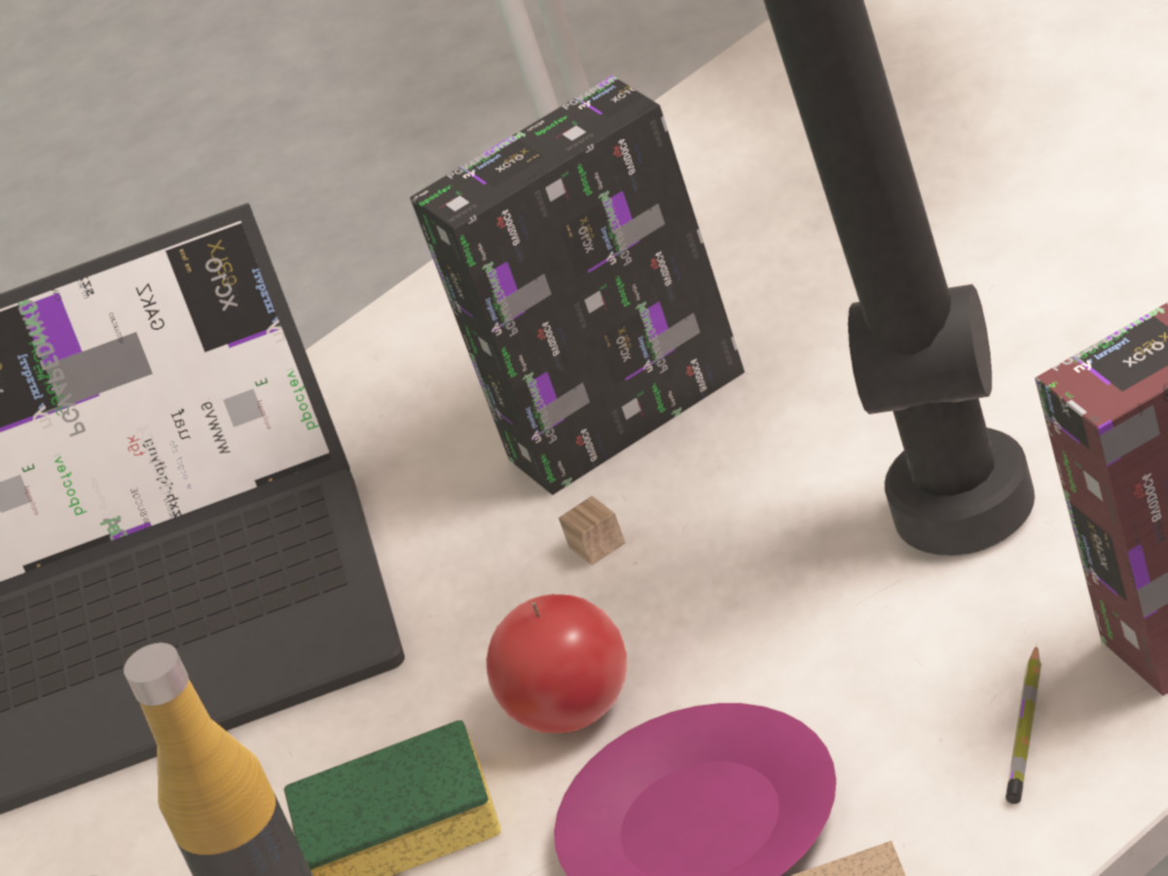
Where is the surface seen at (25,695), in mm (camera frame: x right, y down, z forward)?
(-355, 164, 2202)

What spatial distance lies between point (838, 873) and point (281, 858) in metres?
0.305

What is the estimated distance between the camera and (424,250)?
164.03 inches

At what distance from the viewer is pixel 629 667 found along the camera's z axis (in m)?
2.082

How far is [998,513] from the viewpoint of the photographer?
81.07 inches

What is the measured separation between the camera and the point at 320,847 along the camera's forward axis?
1.985 meters

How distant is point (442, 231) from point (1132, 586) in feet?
1.628

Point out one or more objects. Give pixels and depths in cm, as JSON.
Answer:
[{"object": "sponge", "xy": [394, 806], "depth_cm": 199.4}, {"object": "plate", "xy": [699, 796], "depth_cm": 197.3}]

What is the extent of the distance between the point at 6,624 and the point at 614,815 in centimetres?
49.8

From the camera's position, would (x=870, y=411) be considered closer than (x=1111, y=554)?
No

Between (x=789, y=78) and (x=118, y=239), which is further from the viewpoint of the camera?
(x=118, y=239)

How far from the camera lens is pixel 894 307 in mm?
1975

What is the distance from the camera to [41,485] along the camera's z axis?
2.282m

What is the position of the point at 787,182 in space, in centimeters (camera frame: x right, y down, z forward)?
(14.3, -17.9, 243.3)

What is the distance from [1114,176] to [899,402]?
0.389 m

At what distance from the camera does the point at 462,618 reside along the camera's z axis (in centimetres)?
216.1

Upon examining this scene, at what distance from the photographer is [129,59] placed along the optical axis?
473.4 cm

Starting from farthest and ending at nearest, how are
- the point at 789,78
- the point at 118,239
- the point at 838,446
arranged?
the point at 118,239
the point at 838,446
the point at 789,78
